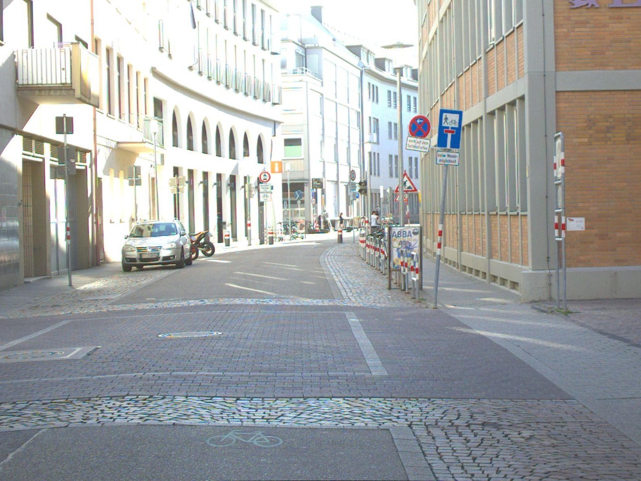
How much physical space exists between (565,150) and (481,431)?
43.5ft

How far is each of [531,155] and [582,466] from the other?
16.2m

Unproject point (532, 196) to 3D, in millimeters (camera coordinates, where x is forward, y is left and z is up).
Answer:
(24569, -3790, 785)

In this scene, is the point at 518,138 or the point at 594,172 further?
the point at 518,138

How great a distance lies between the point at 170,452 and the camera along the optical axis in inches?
342

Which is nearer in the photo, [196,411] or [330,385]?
[196,411]

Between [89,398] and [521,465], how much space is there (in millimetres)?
4335

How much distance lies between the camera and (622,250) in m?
22.6

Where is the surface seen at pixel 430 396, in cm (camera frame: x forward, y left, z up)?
(1158, -93, -131)

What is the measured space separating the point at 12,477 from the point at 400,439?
2.75 m

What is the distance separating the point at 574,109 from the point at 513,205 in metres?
4.09

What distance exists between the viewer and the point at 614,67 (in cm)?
2251

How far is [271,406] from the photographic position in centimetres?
1110

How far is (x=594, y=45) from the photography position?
2248 centimetres

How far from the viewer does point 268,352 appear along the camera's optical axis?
48.9 feet

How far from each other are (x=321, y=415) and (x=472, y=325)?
8.76 m

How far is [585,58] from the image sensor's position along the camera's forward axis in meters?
22.5

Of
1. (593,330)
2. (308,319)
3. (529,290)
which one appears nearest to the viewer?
(593,330)

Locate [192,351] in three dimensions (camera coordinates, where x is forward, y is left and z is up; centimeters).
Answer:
(1487, 138, -119)

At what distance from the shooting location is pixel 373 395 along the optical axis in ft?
38.3

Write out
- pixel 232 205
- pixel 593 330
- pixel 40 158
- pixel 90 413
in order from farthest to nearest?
pixel 232 205 → pixel 40 158 → pixel 593 330 → pixel 90 413

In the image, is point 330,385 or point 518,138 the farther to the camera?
point 518,138

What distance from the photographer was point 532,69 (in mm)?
23659
